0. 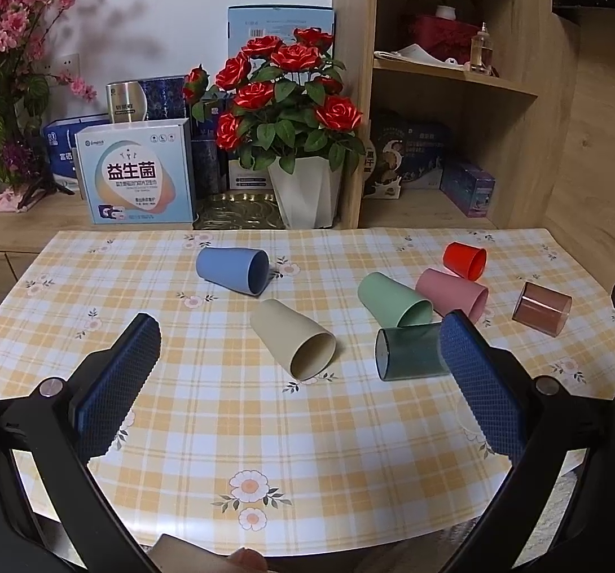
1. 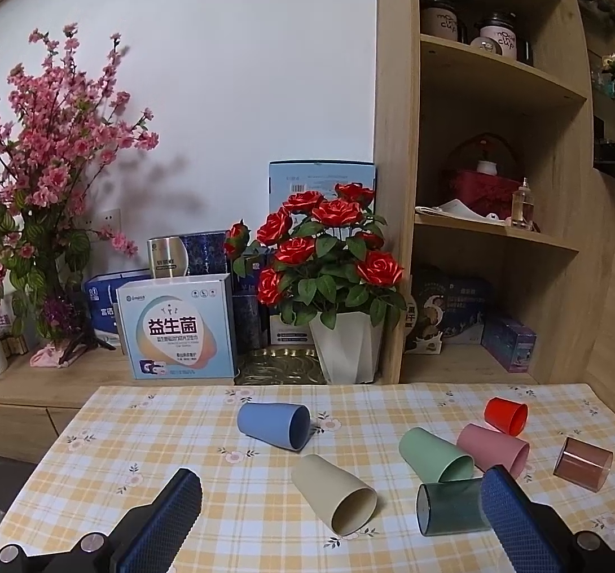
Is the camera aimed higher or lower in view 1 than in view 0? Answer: higher
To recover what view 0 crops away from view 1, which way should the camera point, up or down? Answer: up
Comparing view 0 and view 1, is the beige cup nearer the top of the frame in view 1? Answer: no
